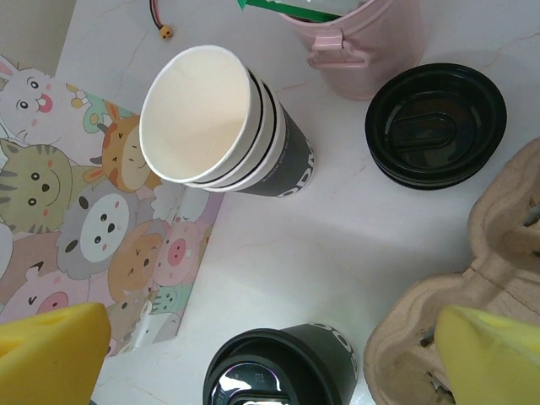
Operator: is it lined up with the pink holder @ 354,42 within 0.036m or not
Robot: no
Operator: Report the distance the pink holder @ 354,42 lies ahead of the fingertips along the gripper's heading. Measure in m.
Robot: 0.173
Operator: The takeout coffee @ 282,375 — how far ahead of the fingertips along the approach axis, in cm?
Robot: 4.6
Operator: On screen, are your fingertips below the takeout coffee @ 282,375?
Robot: no
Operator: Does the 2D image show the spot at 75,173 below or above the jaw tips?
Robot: above
